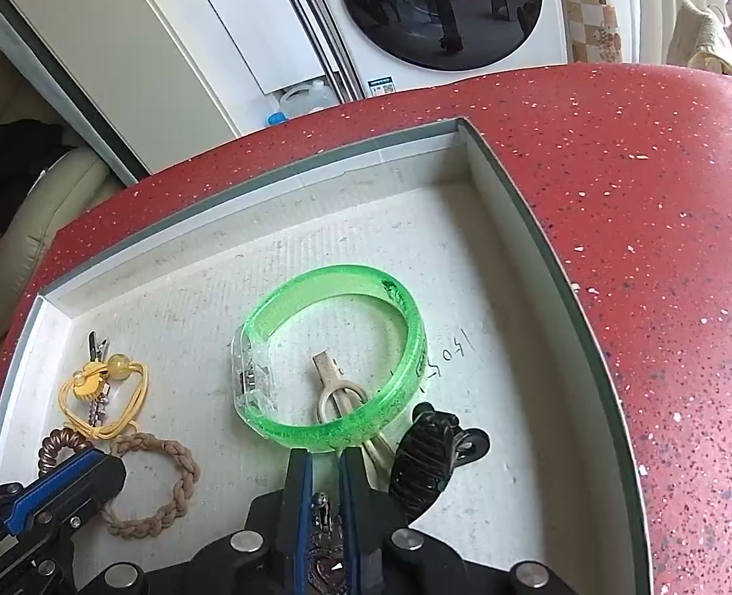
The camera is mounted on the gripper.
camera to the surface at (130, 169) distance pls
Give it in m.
0.87 m, roughly.
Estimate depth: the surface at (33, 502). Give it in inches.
Depth: 4 in.
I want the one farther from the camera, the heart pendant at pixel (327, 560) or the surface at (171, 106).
The surface at (171, 106) sits farther back.
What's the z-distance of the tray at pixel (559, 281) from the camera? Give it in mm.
Close to 115 mm.
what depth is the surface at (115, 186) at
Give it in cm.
The depth is 91 cm.
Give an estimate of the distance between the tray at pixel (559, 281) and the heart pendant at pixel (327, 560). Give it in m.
approx 0.11 m
